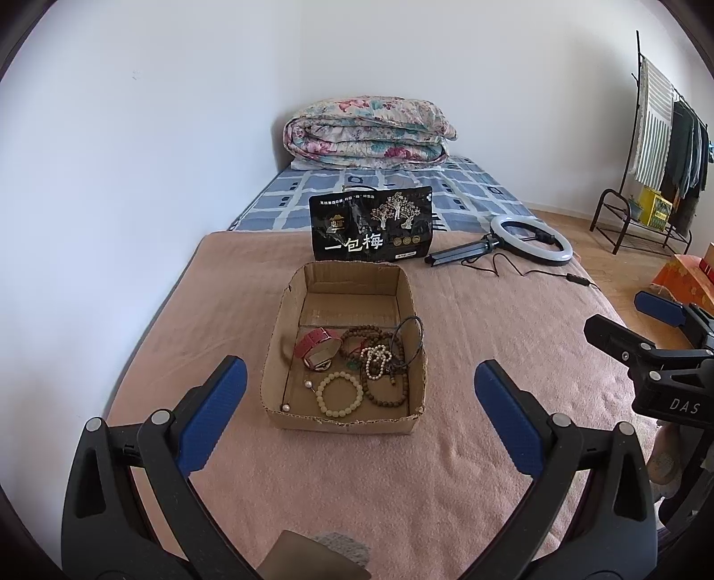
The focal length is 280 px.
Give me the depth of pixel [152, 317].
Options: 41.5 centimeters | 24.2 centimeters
41.5 centimeters

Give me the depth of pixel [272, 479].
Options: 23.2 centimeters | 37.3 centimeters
23.2 centimeters

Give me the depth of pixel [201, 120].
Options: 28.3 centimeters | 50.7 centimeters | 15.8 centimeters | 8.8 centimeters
50.7 centimeters

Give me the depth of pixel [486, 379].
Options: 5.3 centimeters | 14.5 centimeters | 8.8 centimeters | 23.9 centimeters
8.8 centimeters

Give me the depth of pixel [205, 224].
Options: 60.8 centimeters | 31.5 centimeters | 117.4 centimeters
60.8 centimeters

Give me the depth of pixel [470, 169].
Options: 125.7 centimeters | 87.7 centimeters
125.7 centimeters

